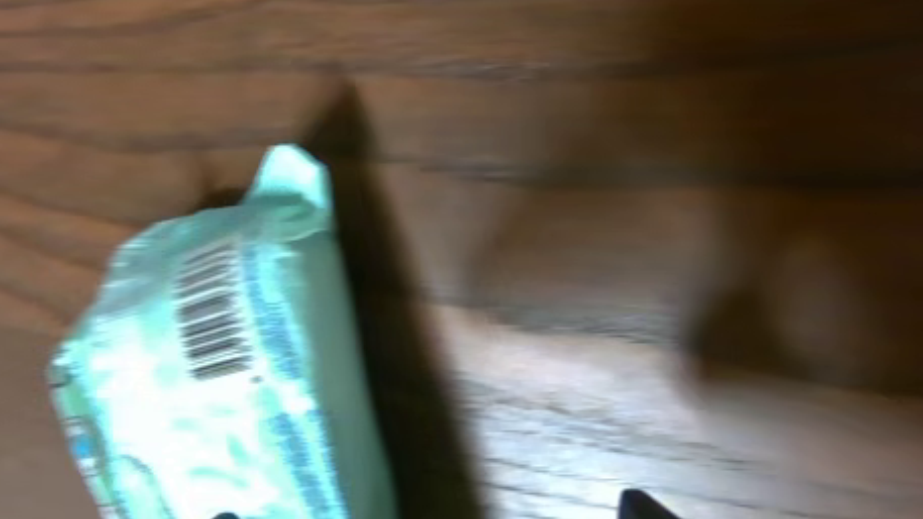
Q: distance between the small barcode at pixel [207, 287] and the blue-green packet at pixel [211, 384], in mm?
~16 millimetres

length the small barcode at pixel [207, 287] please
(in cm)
~2.2 centimetres

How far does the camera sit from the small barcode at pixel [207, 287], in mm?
~110 millimetres

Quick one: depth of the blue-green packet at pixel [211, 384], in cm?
~11.1 centimetres

